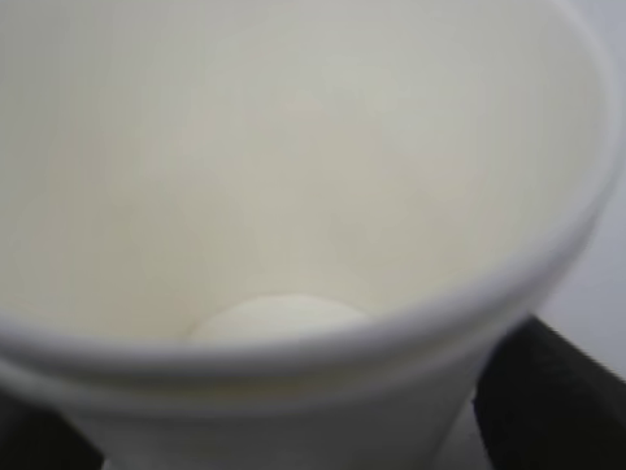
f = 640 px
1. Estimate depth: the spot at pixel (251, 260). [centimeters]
Roughly 13.9 cm.
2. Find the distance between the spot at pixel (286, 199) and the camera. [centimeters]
Roughly 13.1 cm.
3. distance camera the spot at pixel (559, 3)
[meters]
Roughly 0.227 m.
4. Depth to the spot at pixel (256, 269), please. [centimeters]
Roughly 14.0 cm.
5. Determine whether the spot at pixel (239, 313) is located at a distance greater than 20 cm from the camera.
No.
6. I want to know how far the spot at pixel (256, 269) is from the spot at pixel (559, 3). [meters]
Roughly 0.160 m.
